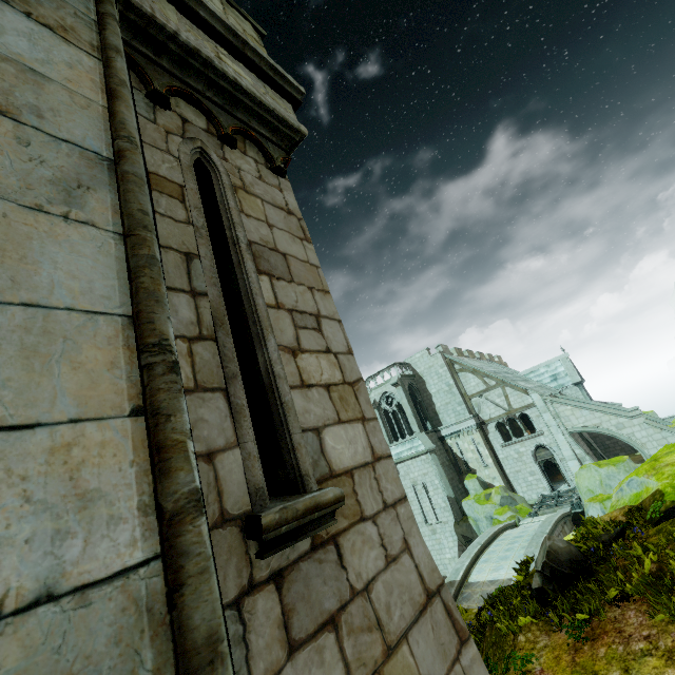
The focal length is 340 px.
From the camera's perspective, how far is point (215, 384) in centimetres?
157

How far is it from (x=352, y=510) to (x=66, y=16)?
8.50 ft

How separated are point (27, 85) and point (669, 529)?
11.4 m

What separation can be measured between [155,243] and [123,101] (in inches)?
27.7

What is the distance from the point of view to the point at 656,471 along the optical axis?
9.00 m

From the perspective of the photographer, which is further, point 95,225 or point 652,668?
point 652,668

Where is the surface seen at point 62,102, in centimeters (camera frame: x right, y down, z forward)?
(-95, -81, 116)

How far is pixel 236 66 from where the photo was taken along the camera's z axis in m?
3.15

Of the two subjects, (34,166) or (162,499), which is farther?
(34,166)

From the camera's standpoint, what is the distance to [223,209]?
92.4 inches

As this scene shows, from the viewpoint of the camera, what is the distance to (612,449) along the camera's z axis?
30219 millimetres

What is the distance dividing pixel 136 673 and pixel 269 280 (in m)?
1.93

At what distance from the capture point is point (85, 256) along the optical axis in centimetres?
95

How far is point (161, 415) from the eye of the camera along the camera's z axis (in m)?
0.86

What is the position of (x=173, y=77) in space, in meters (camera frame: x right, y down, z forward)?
(-1.26, -2.00, 2.59)

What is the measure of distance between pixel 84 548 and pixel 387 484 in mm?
1731

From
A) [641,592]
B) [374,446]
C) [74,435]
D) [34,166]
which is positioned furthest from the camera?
[641,592]

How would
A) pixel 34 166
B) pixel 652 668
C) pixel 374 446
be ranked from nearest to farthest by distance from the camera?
pixel 34 166 → pixel 374 446 → pixel 652 668

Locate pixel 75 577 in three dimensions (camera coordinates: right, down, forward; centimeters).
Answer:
(-49, 45, 63)

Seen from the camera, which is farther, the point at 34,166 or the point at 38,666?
the point at 34,166

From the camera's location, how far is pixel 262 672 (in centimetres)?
115

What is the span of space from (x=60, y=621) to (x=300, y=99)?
448 cm

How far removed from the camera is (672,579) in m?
6.52
